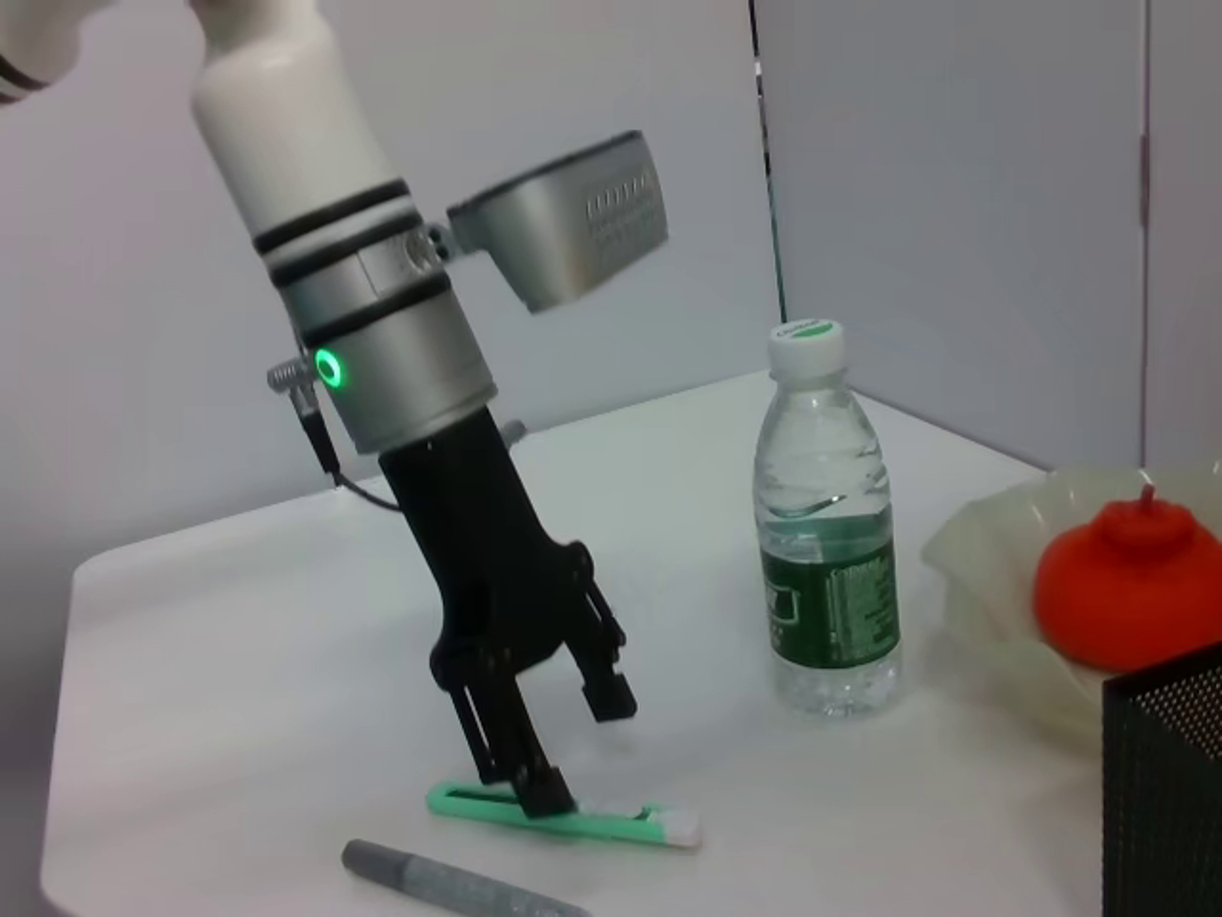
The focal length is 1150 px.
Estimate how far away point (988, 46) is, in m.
0.681
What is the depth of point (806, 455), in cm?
48.5
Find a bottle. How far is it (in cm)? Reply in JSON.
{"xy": [827, 554], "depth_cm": 49.1}
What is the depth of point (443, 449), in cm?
41.5
